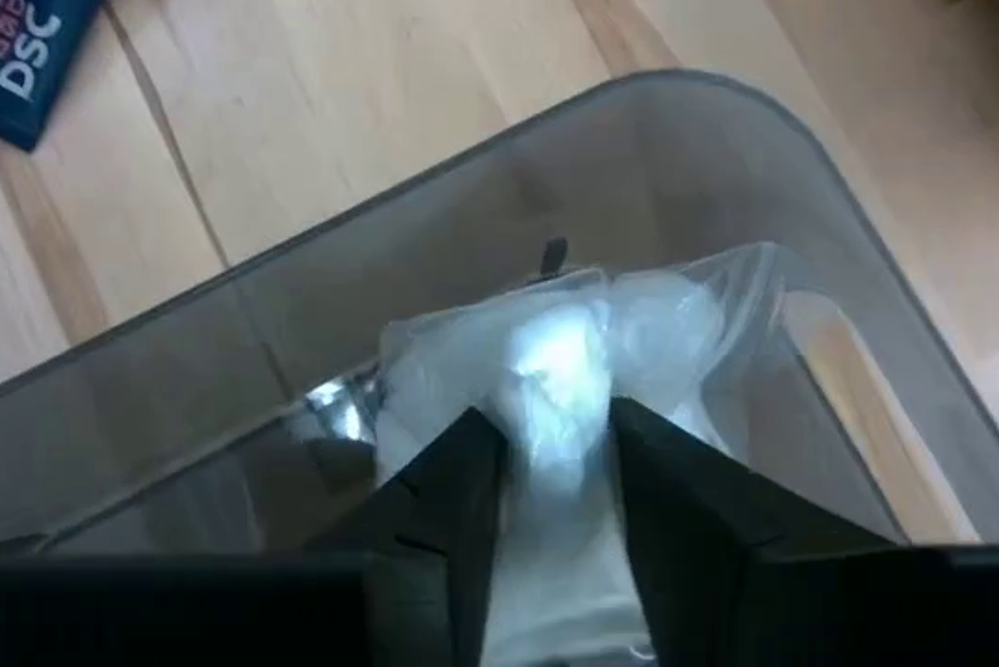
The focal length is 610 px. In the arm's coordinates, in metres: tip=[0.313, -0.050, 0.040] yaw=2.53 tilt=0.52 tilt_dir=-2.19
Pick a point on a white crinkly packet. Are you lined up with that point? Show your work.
White crinkly packet: at (556, 361)
Where the gripper would land: (565, 432)
Offset right in the picture ≈ -0.003 m
Offset up in the picture ≈ 0.011 m
Picture right, in the arm's axes = (cos(yaw), sin(yaw)) = (cos(2.53), sin(2.53)) = (-0.819, 0.574)
Picture up, in the arm's axes = (-sin(yaw), cos(yaw)) = (-0.574, -0.819)
Move = offset right × picture right + offset up × picture up = -0.003 × (-0.819, 0.574) + 0.011 × (-0.574, -0.819) = (-0.004, -0.011) m
Goal = tip + move = (0.313, -0.050) + (-0.004, -0.011) = (0.309, -0.061) m
Length of the move = √((-0.004)² + (-0.011)²) = 0.012 m
Lined up (within 0.02 m)? 0.012 < 0.02, so yes
